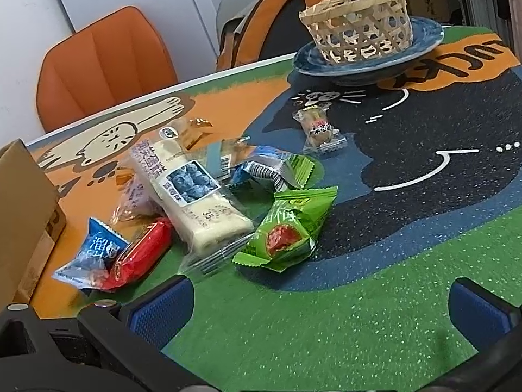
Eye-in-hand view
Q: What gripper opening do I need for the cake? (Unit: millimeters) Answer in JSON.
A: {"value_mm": 39}
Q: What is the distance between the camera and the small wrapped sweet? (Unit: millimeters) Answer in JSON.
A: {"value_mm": 308}
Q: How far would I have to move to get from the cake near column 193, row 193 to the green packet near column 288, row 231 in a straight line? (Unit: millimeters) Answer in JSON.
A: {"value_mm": 77}
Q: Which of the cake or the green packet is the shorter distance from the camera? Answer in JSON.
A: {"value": "green packet"}
